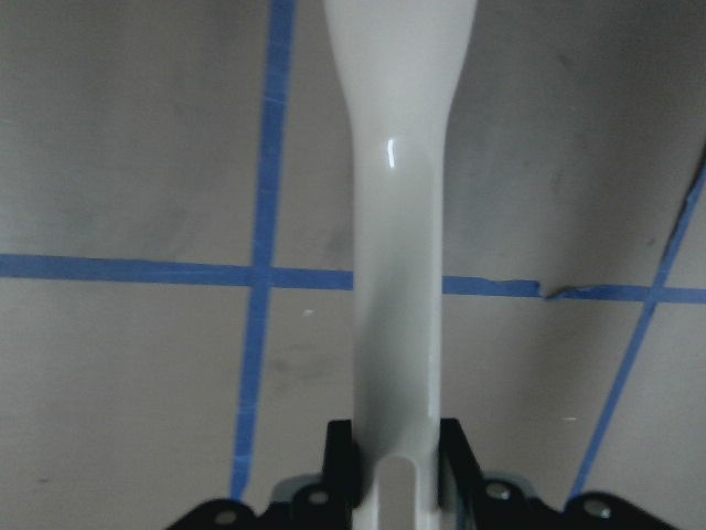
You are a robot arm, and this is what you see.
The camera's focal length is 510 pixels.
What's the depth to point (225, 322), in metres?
0.236 m

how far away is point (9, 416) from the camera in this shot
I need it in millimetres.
223 mm

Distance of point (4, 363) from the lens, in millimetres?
214 mm

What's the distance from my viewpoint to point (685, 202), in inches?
11.3 in

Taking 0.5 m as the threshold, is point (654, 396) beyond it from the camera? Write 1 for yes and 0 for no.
0

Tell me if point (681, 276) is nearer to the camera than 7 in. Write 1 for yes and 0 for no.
0

